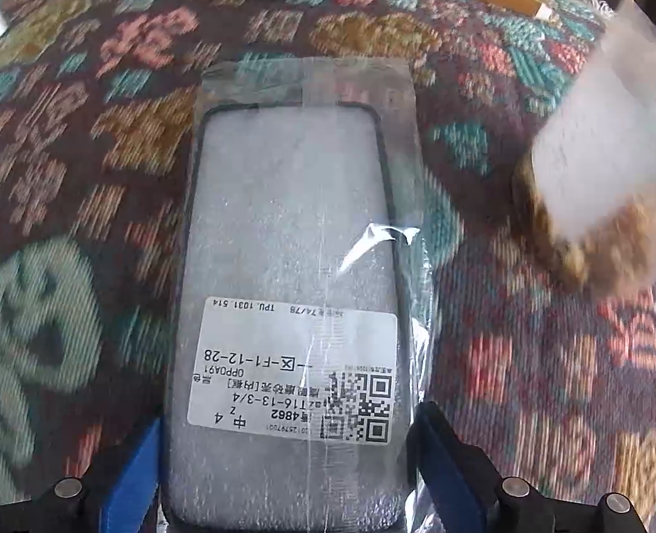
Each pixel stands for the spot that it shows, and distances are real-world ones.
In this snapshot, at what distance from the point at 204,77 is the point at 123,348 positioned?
0.445 feet

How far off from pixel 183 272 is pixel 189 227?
16mm

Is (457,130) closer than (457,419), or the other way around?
(457,419)

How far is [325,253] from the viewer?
116 millimetres

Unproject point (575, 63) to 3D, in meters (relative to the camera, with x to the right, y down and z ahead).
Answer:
(0.192, -0.160, 0.222)

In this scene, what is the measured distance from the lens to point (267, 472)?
0.294ft

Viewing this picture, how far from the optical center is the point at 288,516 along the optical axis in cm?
8.6

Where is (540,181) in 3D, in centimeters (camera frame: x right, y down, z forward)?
(8.5, -3.5, 13.6)

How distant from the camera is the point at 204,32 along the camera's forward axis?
193mm

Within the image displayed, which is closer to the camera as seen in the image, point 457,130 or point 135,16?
point 457,130

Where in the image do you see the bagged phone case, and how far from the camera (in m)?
(286,294), 0.109 m

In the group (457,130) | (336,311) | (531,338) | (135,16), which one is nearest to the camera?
(336,311)

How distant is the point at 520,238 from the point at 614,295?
0.171 ft

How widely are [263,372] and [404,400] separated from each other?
0.04 m

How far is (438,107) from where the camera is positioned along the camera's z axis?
0.17 meters

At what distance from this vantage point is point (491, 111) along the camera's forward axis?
17.9 cm

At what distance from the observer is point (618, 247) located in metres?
0.12

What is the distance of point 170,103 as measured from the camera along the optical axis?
166 mm
